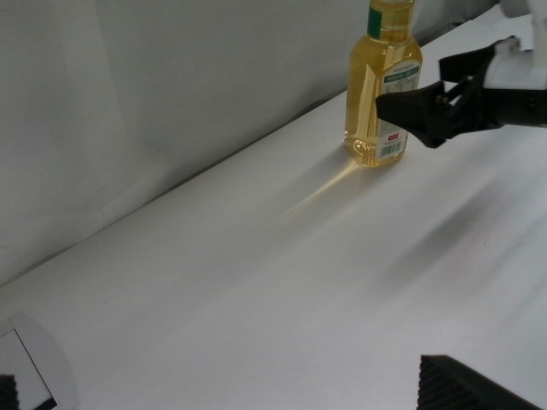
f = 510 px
**Question:** Figure out whether the spot at pixel (375, 44) or the spot at pixel (292, 83) is nearer the camera.
A. the spot at pixel (292, 83) B. the spot at pixel (375, 44)
**Answer:** B

**Question:** If I drew a straight line from the bottle located at (384, 84) to the spot at pixel (292, 83), how long would it be?
A. 5.5 inches B. 2.9 inches C. 10.4 inches
**Answer:** A

**Question:** what depth is the bottle located at (384, 84) at
A. 34.9 inches B. 10.7 inches C. 19.3 inches D. 5.9 inches
**Answer:** C

**Question:** Give the depth of the spot at pixel (538, 51) relative to the camera.
A. 14.7 inches B. 30.6 inches
**Answer:** A

